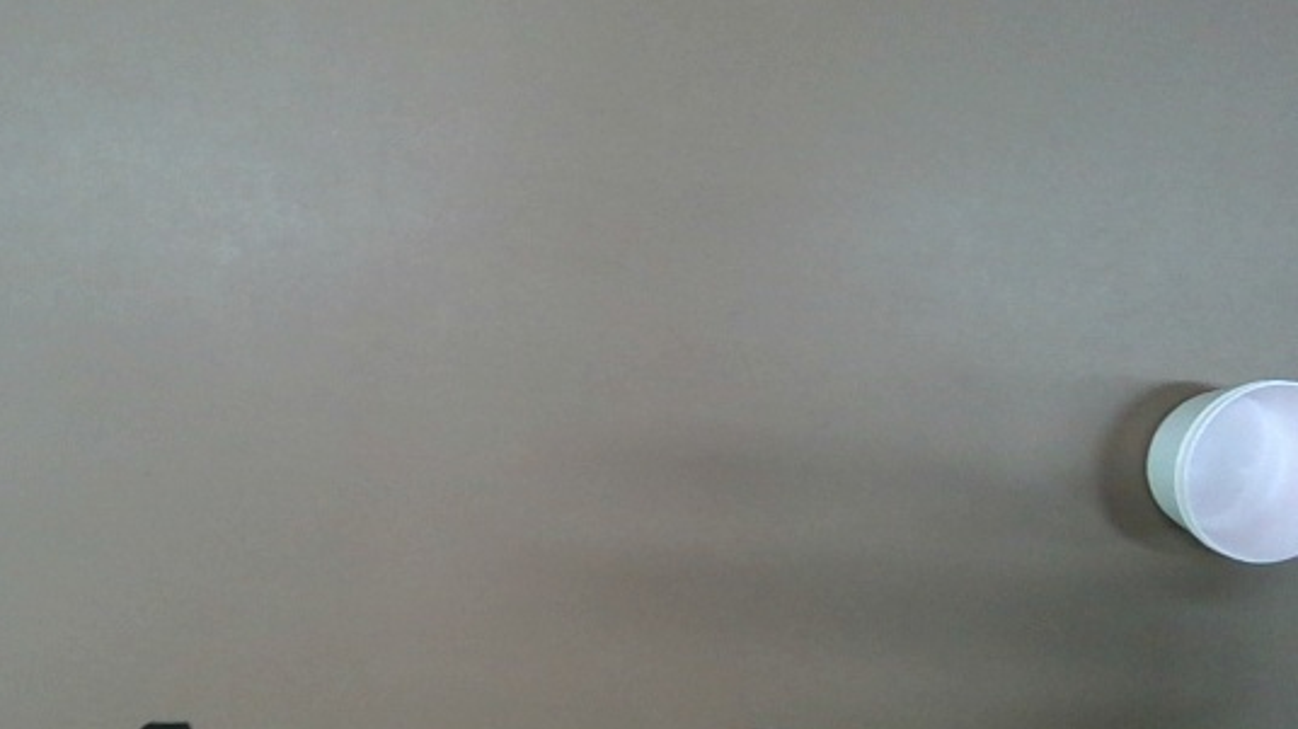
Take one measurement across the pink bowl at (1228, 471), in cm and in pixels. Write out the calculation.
Real size ≈ 10.9 cm
Edges: (1219, 391), (1219, 555)
Size in pixels = 555 - 391 = 164 px
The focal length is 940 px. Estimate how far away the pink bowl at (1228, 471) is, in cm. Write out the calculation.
Depth = focal length · real size / size in pixels = 940 · 10.9 / 164 = 62.5 cm
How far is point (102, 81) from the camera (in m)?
0.599
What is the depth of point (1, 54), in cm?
59.5
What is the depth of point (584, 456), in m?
0.639
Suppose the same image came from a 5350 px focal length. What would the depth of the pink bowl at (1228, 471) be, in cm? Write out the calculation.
Depth = focal length · real size / size in pixels = 5350 · 10.9 / 164 = 355.6 cm
